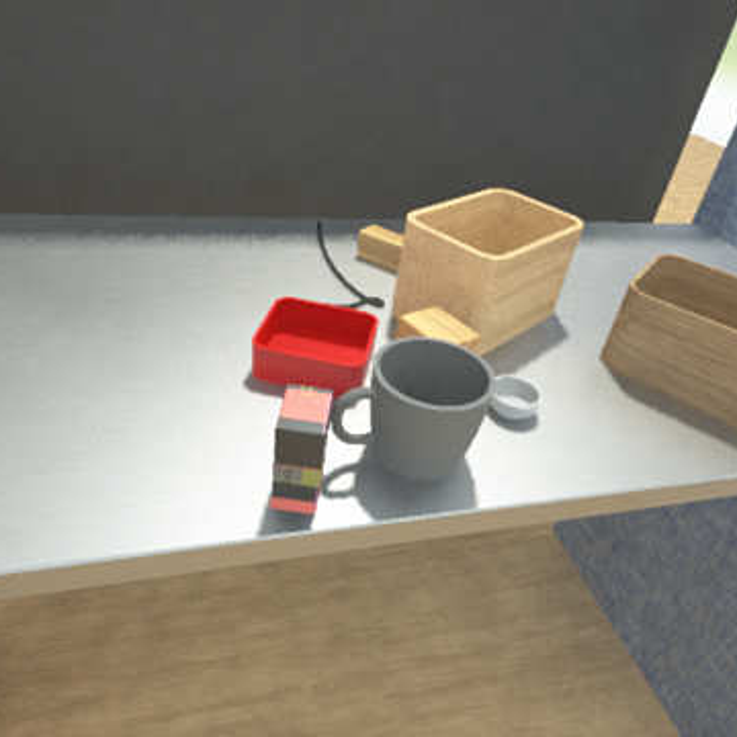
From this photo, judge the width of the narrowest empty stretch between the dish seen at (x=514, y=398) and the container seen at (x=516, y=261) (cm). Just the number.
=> 6.1
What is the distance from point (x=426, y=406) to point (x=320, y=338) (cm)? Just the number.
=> 23.1
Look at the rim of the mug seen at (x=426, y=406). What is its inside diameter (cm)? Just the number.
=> 9.0
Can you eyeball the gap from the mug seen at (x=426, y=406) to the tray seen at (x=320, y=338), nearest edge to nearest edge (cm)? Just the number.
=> 3.7
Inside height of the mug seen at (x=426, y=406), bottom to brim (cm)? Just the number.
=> 8.0
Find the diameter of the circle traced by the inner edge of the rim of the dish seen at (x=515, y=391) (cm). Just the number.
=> 4.6
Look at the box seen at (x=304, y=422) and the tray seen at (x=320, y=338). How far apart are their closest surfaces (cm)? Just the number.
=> 9.6
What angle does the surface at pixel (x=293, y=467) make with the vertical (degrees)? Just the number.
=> 0
